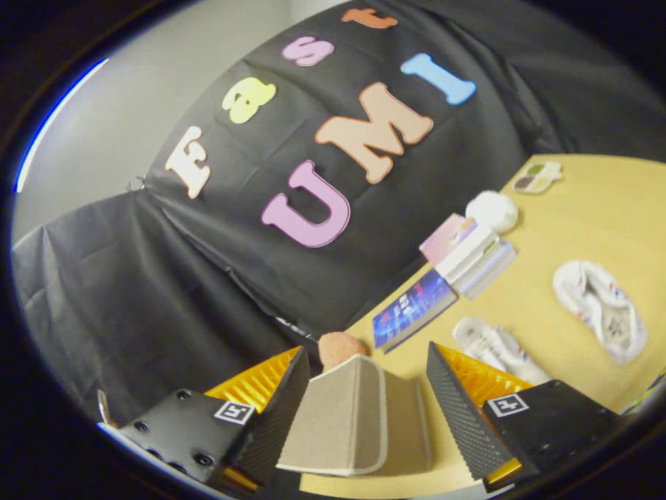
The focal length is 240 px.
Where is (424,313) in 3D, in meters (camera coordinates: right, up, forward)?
(0.216, -0.176, 0.527)

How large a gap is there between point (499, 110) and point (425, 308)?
2.930 feet

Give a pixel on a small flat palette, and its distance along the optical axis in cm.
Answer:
(536,177), 51.7 cm

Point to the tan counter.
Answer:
(625,203)

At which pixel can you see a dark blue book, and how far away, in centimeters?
(411, 309), 58.9 centimeters

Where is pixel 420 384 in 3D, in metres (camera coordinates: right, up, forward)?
(0.165, -0.310, 0.385)

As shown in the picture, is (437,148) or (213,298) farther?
(213,298)

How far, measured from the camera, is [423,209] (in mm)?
811

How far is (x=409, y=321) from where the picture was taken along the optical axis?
21.63 inches

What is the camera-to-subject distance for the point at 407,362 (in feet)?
1.57

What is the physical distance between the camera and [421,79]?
636 millimetres

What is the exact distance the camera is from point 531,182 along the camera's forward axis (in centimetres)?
52.7

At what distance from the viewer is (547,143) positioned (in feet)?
1.90

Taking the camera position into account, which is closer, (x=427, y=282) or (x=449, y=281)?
(x=449, y=281)

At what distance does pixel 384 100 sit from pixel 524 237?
2.319ft

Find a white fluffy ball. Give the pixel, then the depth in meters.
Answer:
[493, 210], 0.497 meters

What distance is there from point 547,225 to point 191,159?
1.36 meters

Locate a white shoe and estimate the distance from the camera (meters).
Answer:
(498,348), 0.255 meters

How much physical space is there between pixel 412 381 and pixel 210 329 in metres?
0.74

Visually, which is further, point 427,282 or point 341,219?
point 341,219

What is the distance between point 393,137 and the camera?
0.75 metres

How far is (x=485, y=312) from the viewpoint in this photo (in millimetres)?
404
